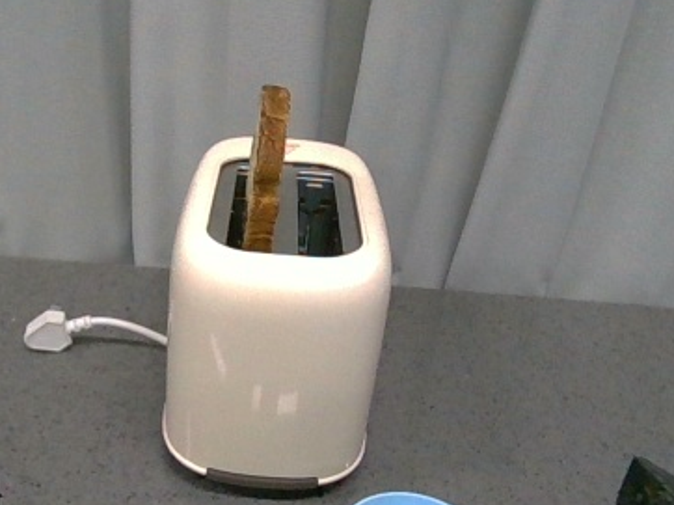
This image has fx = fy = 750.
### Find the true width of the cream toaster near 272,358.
122mm

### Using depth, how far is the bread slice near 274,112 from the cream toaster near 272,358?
132mm

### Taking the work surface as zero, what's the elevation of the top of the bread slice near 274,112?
244mm

